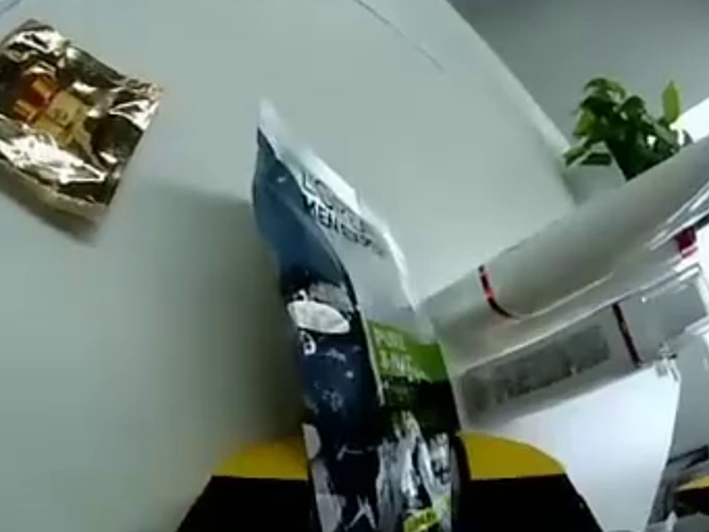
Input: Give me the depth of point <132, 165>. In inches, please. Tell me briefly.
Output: Point <132, 165> appears at a camera distance of 4.9 in.
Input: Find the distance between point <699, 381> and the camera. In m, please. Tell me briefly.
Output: The camera sees point <699, 381> at a depth of 1.752 m.
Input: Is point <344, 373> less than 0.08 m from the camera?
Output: no
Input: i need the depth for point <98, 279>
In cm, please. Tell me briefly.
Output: The depth of point <98, 279> is 10.3 cm.
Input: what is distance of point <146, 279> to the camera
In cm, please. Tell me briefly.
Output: The range from the camera to point <146, 279> is 11.4 cm.
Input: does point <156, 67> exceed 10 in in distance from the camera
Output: no
